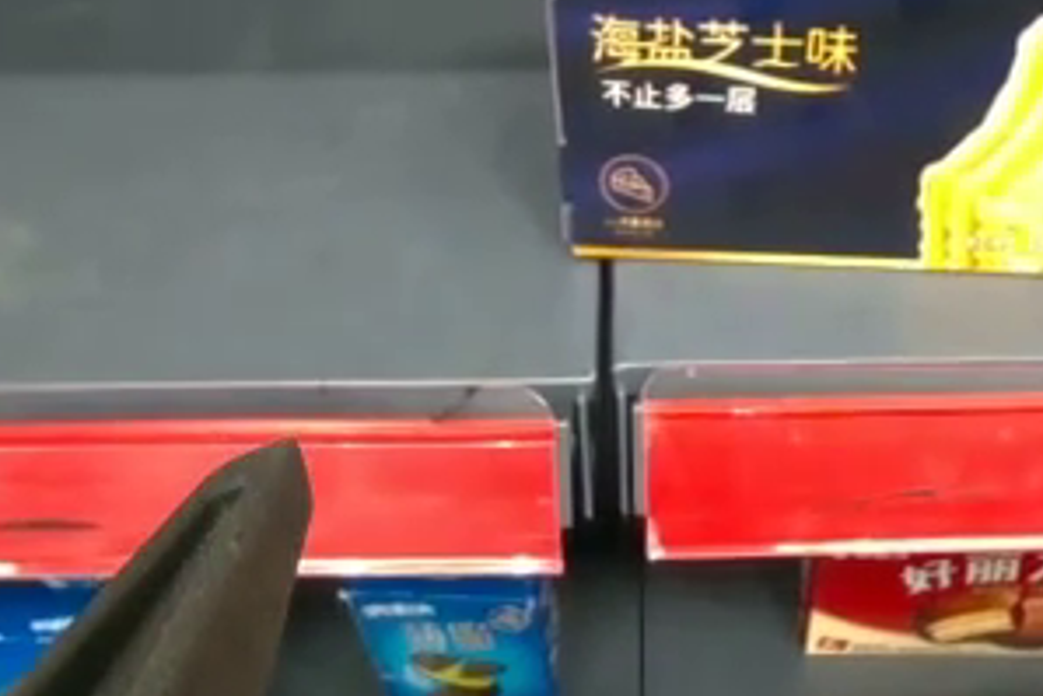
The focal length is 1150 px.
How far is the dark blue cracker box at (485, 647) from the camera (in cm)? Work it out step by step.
True size ≈ 9.8 cm
Opposite edges: (370, 651), (552, 646)
Size in pixels = √((552 − 370)² + (651 − 646)²) = 182 px
Depth = focal length × true size ÷ size in pixels = 1150 × 9.8 ÷ 182 = 61.9 cm
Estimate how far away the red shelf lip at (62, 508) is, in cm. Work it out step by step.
True size ≈ 3.8 cm
Opposite edges: (62, 423), (63, 573)
Size in pixels = √((63 − 62)² + (573 − 423)²) = 150 px
Depth = focal length × true size ÷ size in pixels = 1150 × 3.8 ÷ 150 = 29.1 cm
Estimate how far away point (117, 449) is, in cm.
26.8
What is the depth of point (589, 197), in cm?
28.1
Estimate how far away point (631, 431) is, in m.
0.275
